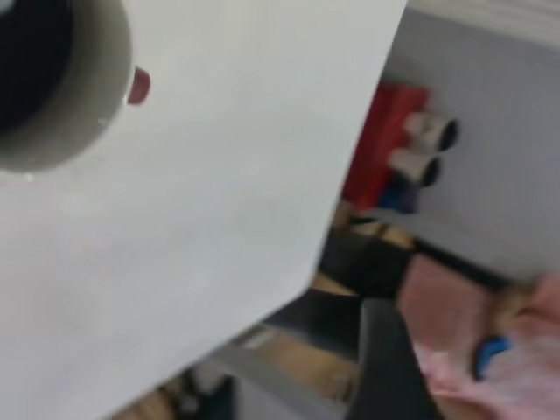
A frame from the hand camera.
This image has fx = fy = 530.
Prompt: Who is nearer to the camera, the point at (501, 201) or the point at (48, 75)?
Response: The point at (48, 75).

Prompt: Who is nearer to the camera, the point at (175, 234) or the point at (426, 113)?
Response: The point at (175, 234).

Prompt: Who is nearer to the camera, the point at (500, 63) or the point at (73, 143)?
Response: The point at (73, 143).

